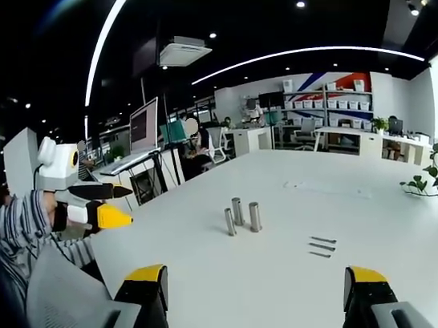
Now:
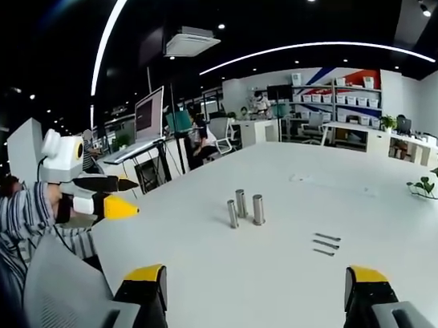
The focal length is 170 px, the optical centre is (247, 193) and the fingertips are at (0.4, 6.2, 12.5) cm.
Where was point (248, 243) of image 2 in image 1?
[245, 250]
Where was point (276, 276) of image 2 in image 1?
[274, 280]
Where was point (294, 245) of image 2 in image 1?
[290, 251]
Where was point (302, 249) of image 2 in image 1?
[299, 254]
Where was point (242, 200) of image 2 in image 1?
[239, 208]
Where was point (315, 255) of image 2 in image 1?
[312, 257]
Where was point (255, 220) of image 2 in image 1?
[252, 228]
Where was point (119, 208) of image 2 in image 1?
[113, 217]
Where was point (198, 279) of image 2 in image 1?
[198, 285]
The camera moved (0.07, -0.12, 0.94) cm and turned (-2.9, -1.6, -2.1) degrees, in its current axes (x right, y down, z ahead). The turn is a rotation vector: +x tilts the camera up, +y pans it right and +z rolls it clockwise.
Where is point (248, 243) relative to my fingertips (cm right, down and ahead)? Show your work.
In image 1: (245, 250)
Lens distortion: small
Without the rotation = (245, 250) rotated by (2.9, 1.6, 2.1) degrees = (248, 241)
Parallax in y = 241 - 243 = -2 px, too small to triangulate
Depth by eye: about 31.2 cm
Right of the camera = (x - centre x) * depth / focal length = (248 - 247) * 31.2 / 170 = 0.2 cm
Down from the camera = (y - centre y) * depth / focal length = (243 - 193) * 31.2 / 170 = 9.2 cm
From the fingertips = (right, down, depth) - fingertips = (0.2, 9.2, 31.2) - (0.4, 6.2, 12.5) = (-0.2, 3.0, 18.7) cm
Between the fingers? no
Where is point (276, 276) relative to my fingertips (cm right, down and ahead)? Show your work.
In image 1: (274, 280)
Lens distortion: too large to triangulate
Depth by eye: about 23.8 cm
Right of the camera: about 4.5 cm
Down from the camera: about 12.7 cm
From the fingertips = (right, down, depth) - fingertips = (4.5, 12.7, 23.8) - (0.4, 6.2, 12.5) = (4.1, 6.5, 11.3) cm
Between the fingers? no
